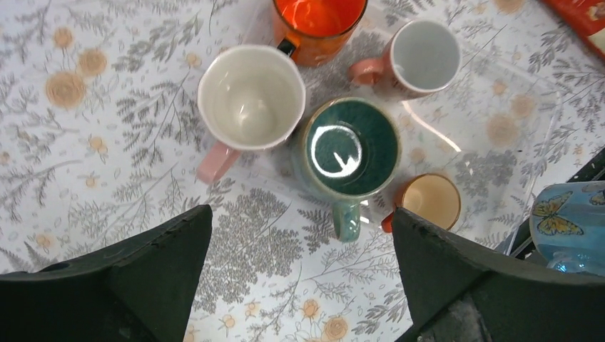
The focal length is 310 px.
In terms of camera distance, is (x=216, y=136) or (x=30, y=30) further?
(x=30, y=30)

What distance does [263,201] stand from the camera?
35.0 centimetres

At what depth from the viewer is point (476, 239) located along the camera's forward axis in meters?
0.38

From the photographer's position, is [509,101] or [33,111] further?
[509,101]

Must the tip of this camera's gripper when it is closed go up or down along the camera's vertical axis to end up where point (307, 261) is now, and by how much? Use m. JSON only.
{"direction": "down", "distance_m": 0.083}

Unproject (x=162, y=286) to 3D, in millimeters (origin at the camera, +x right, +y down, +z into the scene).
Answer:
(-46, 36, 98)

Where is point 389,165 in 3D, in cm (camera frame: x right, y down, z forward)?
(8.0, -0.8, 28.9)

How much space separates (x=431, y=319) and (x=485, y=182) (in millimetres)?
336

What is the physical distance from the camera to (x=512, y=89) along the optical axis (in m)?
0.38

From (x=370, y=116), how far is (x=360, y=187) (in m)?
0.07

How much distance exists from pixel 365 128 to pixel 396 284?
0.630ft

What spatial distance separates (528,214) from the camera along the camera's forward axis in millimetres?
386

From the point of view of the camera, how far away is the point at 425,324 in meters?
0.11

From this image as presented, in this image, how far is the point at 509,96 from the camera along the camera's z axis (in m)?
0.38

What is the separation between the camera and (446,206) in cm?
31.7

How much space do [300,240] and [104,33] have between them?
1.034 ft

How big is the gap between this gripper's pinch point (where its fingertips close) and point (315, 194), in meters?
0.15

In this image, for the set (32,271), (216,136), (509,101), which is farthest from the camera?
(509,101)

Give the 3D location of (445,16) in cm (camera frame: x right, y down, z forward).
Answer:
(17.5, -19.5, 37.5)

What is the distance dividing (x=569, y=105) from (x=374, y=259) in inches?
12.80

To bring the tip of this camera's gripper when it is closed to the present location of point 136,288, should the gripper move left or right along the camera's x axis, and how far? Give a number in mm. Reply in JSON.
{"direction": "left", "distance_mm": 44}

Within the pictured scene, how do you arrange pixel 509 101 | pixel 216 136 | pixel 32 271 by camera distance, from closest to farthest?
pixel 216 136 < pixel 32 271 < pixel 509 101

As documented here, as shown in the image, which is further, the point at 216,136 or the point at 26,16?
the point at 26,16

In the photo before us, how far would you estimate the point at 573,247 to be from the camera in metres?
0.27

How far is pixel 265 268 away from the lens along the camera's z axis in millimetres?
350

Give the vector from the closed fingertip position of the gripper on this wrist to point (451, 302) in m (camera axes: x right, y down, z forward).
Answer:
(0.045, 0.019, -0.061)

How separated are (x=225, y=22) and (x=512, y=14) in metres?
0.36
